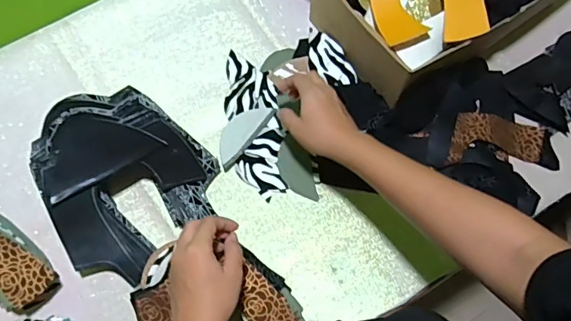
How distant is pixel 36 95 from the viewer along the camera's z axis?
2.134ft

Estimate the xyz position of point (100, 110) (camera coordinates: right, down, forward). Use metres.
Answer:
(-0.212, -0.056, 0.540)

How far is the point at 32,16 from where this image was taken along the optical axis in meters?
0.673

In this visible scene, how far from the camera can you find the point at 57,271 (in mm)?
570

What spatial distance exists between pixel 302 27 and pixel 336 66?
0.297ft

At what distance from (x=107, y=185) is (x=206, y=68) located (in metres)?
0.213

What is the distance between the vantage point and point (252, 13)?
699 millimetres

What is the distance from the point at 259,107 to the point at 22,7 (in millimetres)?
353

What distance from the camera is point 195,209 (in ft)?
1.876

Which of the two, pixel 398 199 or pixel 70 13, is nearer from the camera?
pixel 398 199

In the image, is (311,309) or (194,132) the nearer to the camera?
(311,309)

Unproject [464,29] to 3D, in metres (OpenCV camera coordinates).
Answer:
(0.212, -0.153, 0.549)

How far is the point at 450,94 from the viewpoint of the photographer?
0.627m

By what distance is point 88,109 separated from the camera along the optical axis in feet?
1.772

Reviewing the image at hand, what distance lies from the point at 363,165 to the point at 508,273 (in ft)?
0.572

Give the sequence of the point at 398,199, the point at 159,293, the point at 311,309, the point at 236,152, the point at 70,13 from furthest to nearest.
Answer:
the point at 70,13, the point at 236,152, the point at 311,309, the point at 159,293, the point at 398,199

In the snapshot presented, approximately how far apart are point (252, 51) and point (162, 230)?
0.281 metres

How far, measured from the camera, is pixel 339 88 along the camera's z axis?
2.047 ft

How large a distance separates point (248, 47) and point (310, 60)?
9.5 cm

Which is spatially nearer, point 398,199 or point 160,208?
point 398,199

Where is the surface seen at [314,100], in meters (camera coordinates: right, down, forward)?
(0.034, -0.067, 0.520)

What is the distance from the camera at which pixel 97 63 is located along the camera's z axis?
664 millimetres

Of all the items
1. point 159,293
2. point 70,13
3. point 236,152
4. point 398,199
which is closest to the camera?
point 398,199
